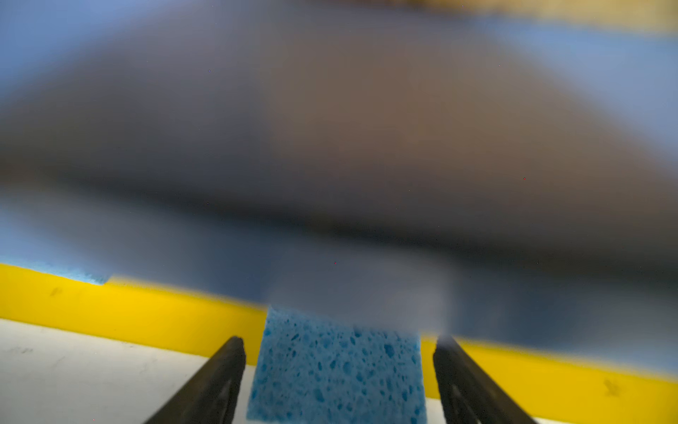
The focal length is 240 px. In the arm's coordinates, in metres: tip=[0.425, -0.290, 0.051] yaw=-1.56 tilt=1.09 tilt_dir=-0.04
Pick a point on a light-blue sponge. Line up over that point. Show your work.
Light-blue sponge: pixel (335, 373)
Where the gripper would land: (334, 347)
Offset right in the picture ≈ 0.001 m
Offset up in the picture ≈ -0.009 m
Picture right, in the arm's axes = (cos(yaw), sin(yaw)) = (cos(-1.56), sin(-1.56)) = (0.011, -1.000)
Picture up, in the arm's axes = (-sin(yaw), cos(yaw)) = (1.000, 0.011)
Move = offset right · picture right + offset up · picture up = 0.001 · (0.011, -1.000) + (-0.009) · (1.000, 0.011) = (-0.009, -0.001) m
Goal = tip + move = (0.425, -0.290) + (-0.009, -0.001) = (0.416, -0.291) m
Length of the move = √((-0.009)² + (-0.001)²) = 0.009 m
Lined up before the move (within 0.02 m)? 0.009 < 0.02, so yes
